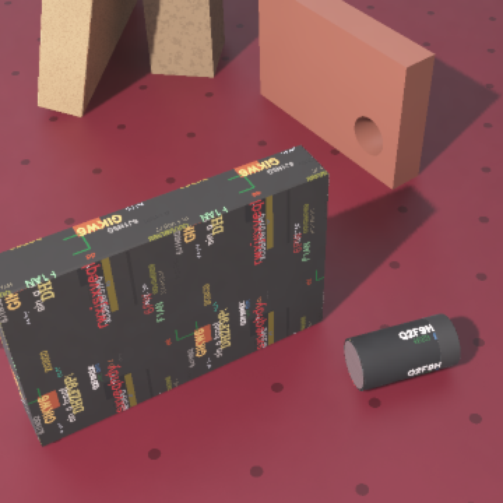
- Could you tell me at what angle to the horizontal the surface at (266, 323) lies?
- approx. 90°
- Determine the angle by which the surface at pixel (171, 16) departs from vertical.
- approx. 0°
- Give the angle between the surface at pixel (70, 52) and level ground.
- approx. 90°
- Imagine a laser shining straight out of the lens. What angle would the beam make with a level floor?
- approx. 44°
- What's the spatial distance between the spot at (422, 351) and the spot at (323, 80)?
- approx. 0.202 m
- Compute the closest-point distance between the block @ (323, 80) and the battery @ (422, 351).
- approx. 0.117 m
